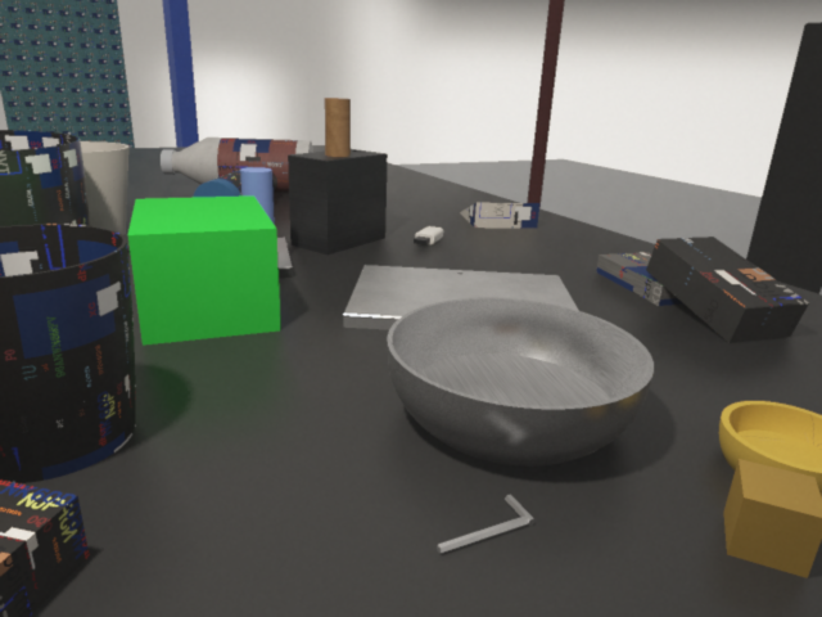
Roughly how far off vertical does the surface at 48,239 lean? Roughly 1°.
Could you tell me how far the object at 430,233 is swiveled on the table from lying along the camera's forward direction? Roughly 20°.
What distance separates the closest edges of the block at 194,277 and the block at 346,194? Roughly 8 cm.
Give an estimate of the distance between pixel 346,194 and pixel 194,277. Roughly 21 cm.
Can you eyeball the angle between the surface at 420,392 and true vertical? Roughly 4°.
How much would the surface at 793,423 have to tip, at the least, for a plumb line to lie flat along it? Roughly 9°.
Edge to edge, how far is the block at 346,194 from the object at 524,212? Roughly 11 cm.
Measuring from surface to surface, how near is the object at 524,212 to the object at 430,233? Roughly 6 cm.
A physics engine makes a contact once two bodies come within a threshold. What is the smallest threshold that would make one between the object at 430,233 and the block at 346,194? Roughly 3 cm.
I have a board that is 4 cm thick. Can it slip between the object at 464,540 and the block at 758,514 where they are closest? Yes.
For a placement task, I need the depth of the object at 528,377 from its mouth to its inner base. Roughly 3 cm.
